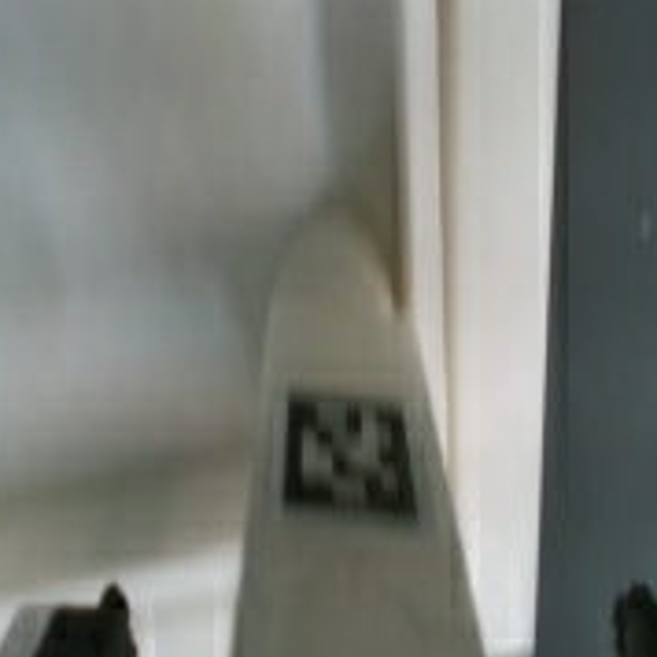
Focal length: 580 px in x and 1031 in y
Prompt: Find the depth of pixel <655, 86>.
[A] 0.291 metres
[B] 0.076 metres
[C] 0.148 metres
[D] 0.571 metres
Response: [C] 0.148 metres

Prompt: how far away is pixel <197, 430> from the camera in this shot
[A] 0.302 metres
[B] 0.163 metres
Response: [B] 0.163 metres

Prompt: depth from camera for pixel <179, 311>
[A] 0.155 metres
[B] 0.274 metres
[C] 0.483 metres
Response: [A] 0.155 metres

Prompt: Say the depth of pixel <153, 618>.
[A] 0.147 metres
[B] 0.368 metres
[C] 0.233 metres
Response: [A] 0.147 metres

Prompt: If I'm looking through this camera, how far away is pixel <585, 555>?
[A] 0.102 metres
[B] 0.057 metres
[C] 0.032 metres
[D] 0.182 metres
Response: [D] 0.182 metres

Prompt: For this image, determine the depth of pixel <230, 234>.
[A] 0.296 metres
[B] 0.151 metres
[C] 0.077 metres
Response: [B] 0.151 metres

